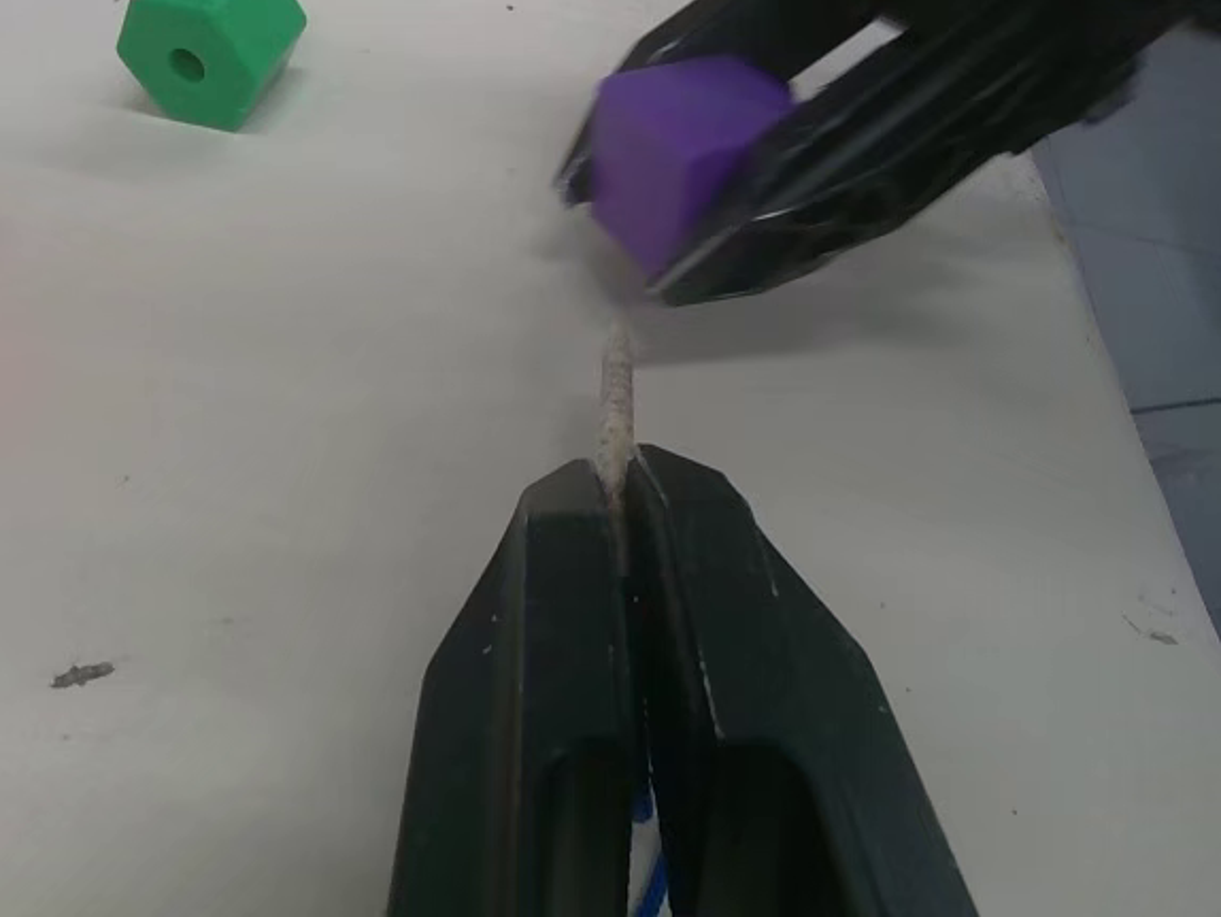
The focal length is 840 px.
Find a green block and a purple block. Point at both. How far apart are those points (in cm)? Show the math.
Green block: at (211, 28), depth ≈ 17.3 cm
Purple block: at (675, 128), depth ≈ 13.6 cm
Difference in the image plane ≈ 9.6 cm
Depth difference = 17.3 − 13.6 = 3.7 cm
Total distance = √(difference in the image plane² + depth difference²) = √(9.6² + 3.7²) = 10.3 cm
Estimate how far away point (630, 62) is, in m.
0.15
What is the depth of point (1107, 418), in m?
0.16
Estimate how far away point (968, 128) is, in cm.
12.1
